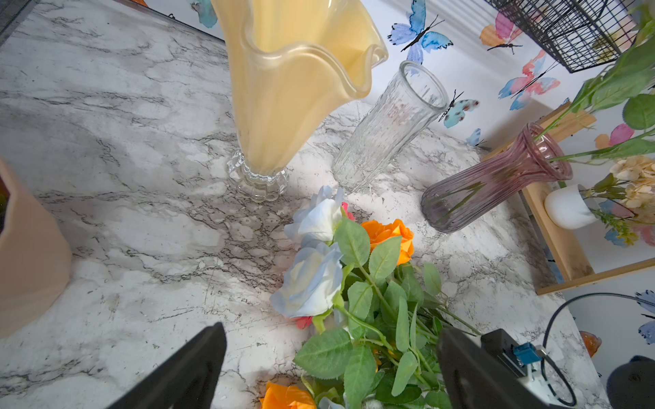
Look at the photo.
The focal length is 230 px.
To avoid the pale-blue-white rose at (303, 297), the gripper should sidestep right.
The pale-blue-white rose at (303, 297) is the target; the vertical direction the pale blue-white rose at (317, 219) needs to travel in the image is down.
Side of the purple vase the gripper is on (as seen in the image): left
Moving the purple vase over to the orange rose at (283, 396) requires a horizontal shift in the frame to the left.
